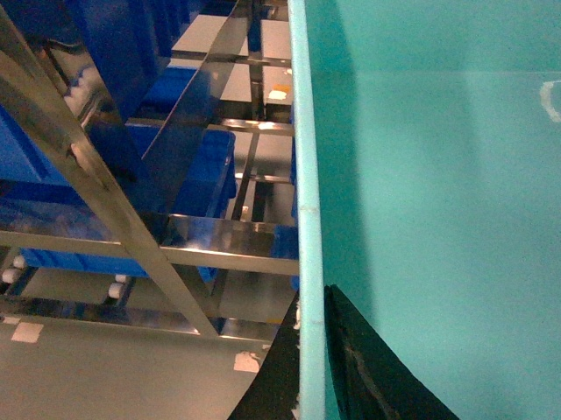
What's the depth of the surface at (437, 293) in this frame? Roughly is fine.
16cm
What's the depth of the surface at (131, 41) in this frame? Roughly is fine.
44cm
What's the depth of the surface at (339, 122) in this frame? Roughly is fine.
18cm
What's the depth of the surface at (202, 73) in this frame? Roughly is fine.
48cm
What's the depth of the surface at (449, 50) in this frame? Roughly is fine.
18cm
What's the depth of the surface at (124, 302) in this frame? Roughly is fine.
73cm
